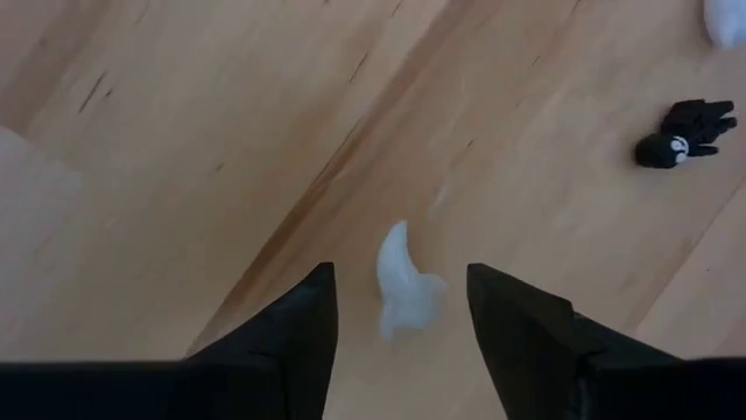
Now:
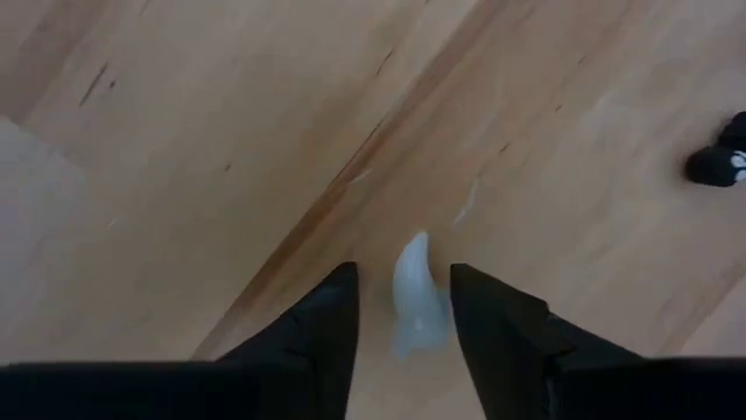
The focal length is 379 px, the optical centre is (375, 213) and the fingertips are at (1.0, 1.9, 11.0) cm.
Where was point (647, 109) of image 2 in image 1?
[596, 103]
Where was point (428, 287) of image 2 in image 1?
[409, 270]
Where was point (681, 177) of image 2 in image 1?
[632, 163]
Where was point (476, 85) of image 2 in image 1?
[441, 90]
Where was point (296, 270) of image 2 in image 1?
[284, 264]
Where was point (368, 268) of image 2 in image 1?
[349, 262]
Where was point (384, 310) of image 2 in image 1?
[370, 296]
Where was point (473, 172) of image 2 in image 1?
[445, 165]
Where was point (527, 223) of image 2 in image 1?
[497, 208]
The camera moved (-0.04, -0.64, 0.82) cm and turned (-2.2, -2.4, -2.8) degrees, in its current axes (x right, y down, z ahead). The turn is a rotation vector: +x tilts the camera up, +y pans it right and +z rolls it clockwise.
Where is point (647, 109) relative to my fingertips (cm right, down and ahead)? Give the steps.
Same point in image 1: (596, 103)
Lens distortion: small
Without the rotation = (596, 103) rotated by (2.2, 2.4, 2.8) degrees = (626, 96)
Disparity in x = 626 − 647 = -21 px
Pixels from centre = 626 − 375 = 251 px
Depth = (focal length × move right − pixels from centre × move ahead) ÷ disparity = (379 × (-0.04) − 251 × 0.82) ÷ (-21) = (-15.16 − 205.82) ÷ (-21) = -220.98 ÷ (-21) = 10.5 cm
Right of the camera = (x − centre x) × depth ÷ focal length = (647 − 375) × 10.5 ÷ 379 = 7.5 cm
Down from the camera = (y − centre y) × depth ÷ focal length = (109 − 213) × 10.5 ÷ 379 = -2.9 cm
From the fingertips = (right, down, depth) − fingertips = (7.5, -2.9, 10.5) − (1.0, 1.9, 11.0) = (6.5, -4.8, -0.5) cm
Between the fingers? no
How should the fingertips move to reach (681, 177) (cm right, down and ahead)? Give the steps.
Same point in image 1: (632, 163)
Lens distortion: small
Without the rotation = (632, 163) rotated by (2.2, 2.4, 2.8) degrees = (660, 160)
Disparity in x = 660 − 681 = -21 px
Pixels from centre = 660 − 375 = 285 px
Depth = (focal length × move right − pixels from centre × move ahead) ÷ disparity = (379 × (-0.04) − 285 × 0.82) ÷ (-21) = (-15.16 − 233.7) ÷ (-21) = -248.86 ÷ (-21) = 11.9 cm
Right of the camera = (x − centre x) × depth ÷ focal length = (681 − 375) × 11.9 ÷ 379 = 9.6 cm
Down from the camera = (y − centre y) × depth ÷ focal length = (177 − 213) × 11.9 ÷ 379 = -1.1 cm
From the fingertips = (right, down, depth) − fingertips = (9.6, -1.1, 11.9) − (1.0, 1.9, 11.0) = (8.6, -3.0, 0.9) cm
Between the fingers? no
